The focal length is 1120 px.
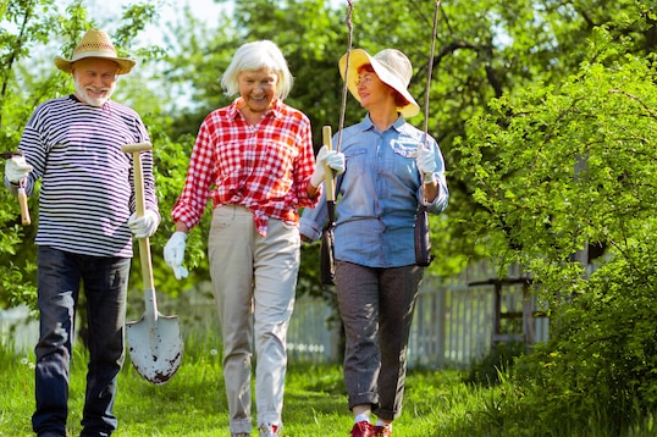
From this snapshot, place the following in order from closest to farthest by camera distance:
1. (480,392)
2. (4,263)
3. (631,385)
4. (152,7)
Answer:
(631,385)
(480,392)
(152,7)
(4,263)

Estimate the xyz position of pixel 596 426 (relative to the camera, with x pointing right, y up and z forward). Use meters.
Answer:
(1.11, -0.86, 4.65)

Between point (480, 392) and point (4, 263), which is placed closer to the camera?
point (480, 392)

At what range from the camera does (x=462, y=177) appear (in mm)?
6040

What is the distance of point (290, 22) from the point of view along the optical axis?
1585cm

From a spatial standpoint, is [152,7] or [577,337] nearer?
[577,337]

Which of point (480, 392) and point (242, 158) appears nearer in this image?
point (242, 158)

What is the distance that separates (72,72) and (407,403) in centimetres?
435

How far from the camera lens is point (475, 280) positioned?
542 inches

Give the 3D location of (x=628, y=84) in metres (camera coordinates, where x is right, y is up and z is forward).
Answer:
(1.34, 0.60, 5.03)

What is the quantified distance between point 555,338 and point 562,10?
887cm

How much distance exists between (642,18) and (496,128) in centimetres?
263

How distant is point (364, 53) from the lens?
17.1ft

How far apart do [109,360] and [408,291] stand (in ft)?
4.58

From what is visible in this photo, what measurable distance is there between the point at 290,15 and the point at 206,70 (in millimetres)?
1674

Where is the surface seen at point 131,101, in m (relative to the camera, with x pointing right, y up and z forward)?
(-3.74, 2.21, 21.19)

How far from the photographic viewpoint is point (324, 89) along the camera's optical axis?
14187 millimetres

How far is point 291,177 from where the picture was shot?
4.90 meters

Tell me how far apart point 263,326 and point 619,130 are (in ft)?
5.81

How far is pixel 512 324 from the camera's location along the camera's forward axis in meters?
12.1

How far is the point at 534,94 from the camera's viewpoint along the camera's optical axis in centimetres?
534

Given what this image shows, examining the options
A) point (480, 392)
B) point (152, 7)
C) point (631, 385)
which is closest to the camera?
point (631, 385)

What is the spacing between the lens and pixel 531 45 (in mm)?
13110
